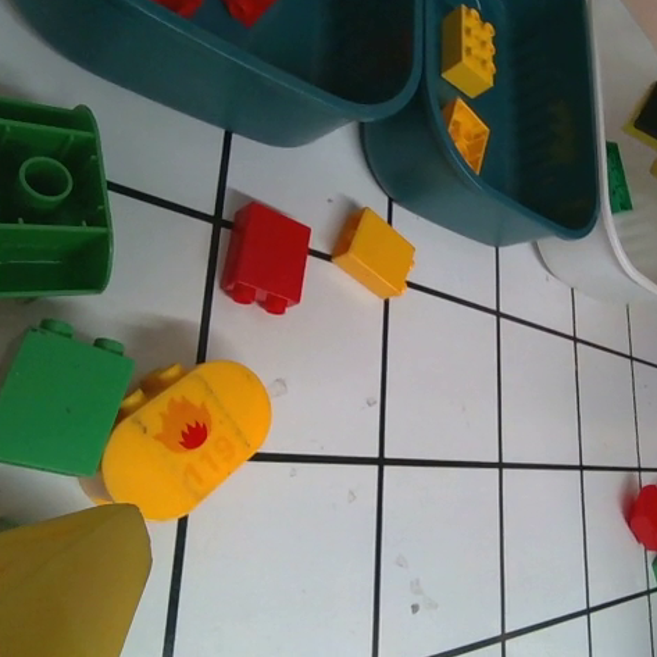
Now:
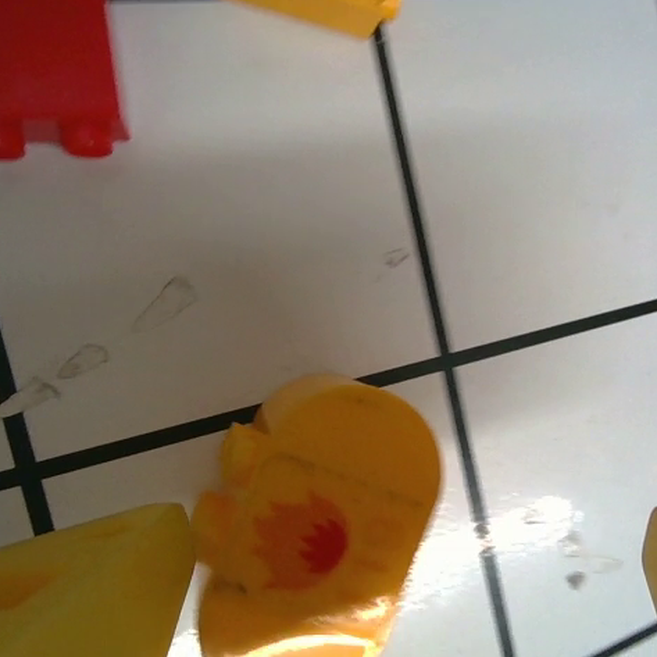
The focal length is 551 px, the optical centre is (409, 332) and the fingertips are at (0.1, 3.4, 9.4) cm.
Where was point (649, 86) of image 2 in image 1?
[487, 359]
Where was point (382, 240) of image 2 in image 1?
[367, 391]
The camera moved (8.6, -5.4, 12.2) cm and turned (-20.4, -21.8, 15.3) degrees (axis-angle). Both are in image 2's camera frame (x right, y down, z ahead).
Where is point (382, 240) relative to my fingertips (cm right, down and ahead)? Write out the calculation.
Same point in image 1: (367, 391)
Lens distortion: small
Without the rotation = (367, 391) rotated by (20.4, 21.8, -15.3) degrees = (574, 169)
Parallax in x = 574 - 382 = 192 px
Pixels from centre = 574 - 409 = 165 px
Depth = (focal length × move right - pixels from centre × move ahead) / parallax = (551 × 8.6 - 165 × 12.2) / 192 = (4738.6 - 2013) / 192 = 2725.6 / 192 = 14.2 cm
Right of the camera = (x - centre x) × depth / focal length = (382 - 409) × 14.2 / 551 = -0.7 cm
Down from the camera = (y - centre y) × depth / focal length = (240 - 332) × 14.2 / 551 = -2.4 cm
From the fingertips = (right, down, depth) - fingertips = (-0.7, -2.4, 14.2) - (0.1, 3.4, 9.4) = (-0.8, -5.8, 4.8) cm
Between the fingers? no
